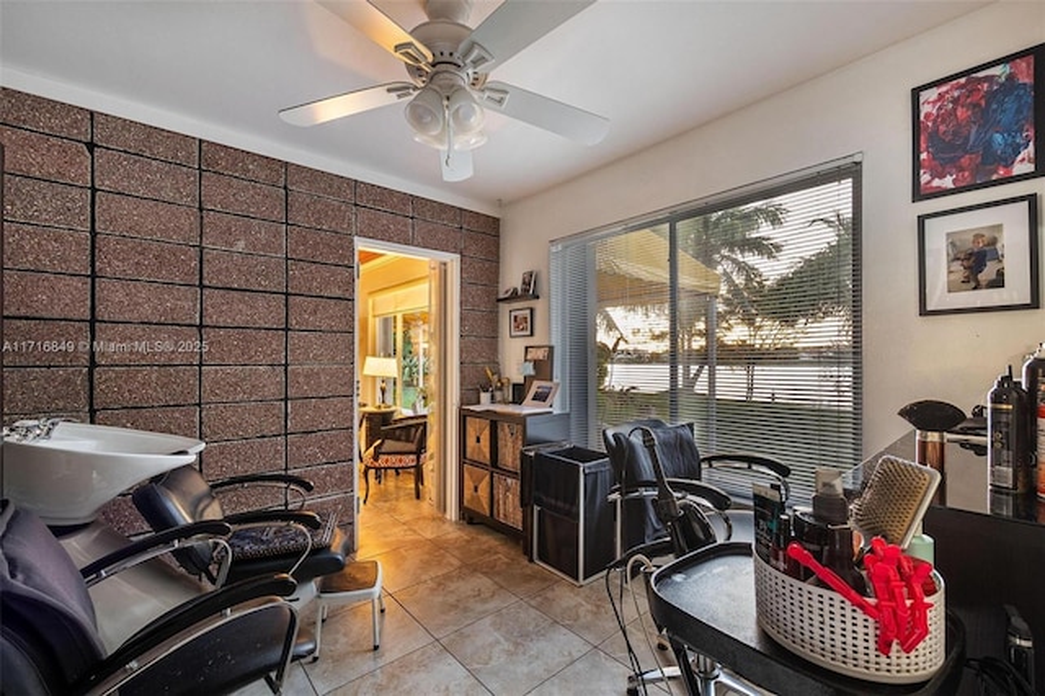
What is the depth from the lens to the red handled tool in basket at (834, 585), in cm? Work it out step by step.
Opposite edges: (788, 545), (879, 616)
True span across the view ~ 16.8 cm
Apparent span = sqrt((879 - 788)**2 + (616 - 545)**2) = 115 px
Focal length ~ 440 px
Depth = focal length * true span / apparent span = 440 * 16.8 / 115 = 64.3 cm
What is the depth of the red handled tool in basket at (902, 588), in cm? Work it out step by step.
Opposite edges: (884, 540), (904, 653)
True span across the view ~ 15.9 cm
Apparent span = sqrt((904 - 884)**2 + (653 - 540)**2) = 115 px
Depth = focal length * true span / apparent span = 440 * 15.9 / 115 = 60.8 cm
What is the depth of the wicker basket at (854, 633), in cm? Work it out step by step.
Opposite edges: (755, 612), (945, 631)
True span across the view ~ 27.3 cm
Apparent span = sqrt((945 - 755)**2 + (631 - 612)**2) = 191 px
Depth = focal length * true span / apparent span = 440 * 27.3 / 191 = 62.9 cm
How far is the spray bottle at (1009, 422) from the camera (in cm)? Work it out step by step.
Opposite edges: (1010, 364), (1010, 493)
True span across the view ~ 29.7 cm
Apparent span = 493 - 364 = 129 px
Depth = focal length * true span / apparent span = 440 * 29.7 / 129 = 101.3 cm
